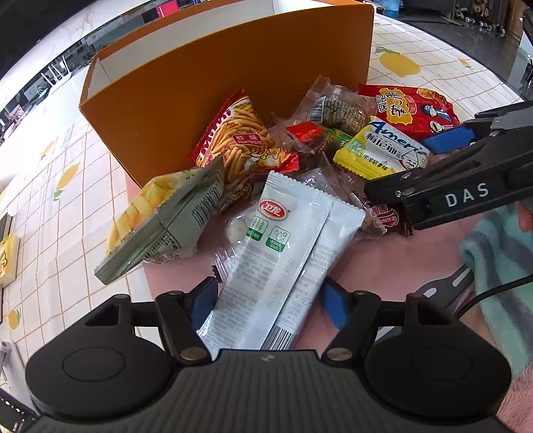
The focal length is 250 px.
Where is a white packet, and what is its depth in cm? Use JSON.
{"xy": [291, 214], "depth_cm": 14.6}
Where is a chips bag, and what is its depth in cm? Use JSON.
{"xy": [419, 112], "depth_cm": 20.1}
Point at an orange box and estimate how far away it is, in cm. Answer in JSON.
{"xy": [154, 89], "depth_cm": 15.1}
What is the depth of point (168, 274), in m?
0.181
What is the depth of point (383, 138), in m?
0.174
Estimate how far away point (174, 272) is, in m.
0.182
